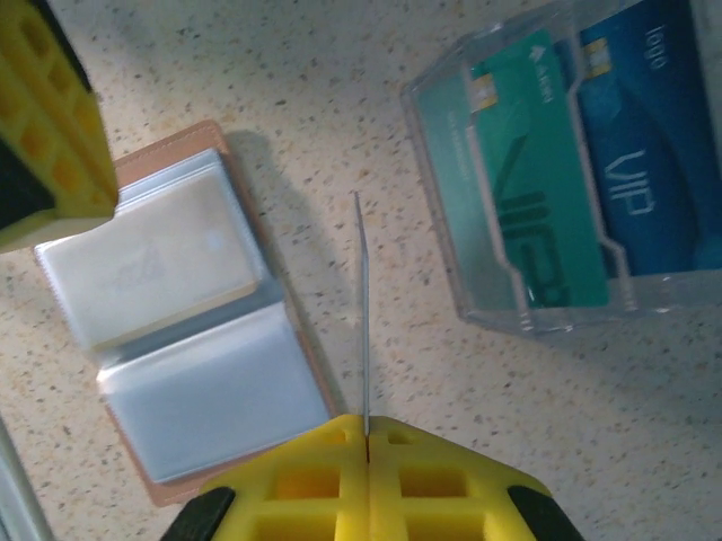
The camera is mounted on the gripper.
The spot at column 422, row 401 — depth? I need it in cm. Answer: Its depth is about 20.6 cm.
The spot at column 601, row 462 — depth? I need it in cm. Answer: Its depth is about 20.5 cm.
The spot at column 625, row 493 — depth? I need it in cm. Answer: Its depth is about 20.6 cm.
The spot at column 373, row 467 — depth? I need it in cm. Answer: Its depth is about 6.8 cm.
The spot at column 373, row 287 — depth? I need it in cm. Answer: Its depth is about 20.0 cm.
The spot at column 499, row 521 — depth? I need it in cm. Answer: Its depth is about 5.5 cm.
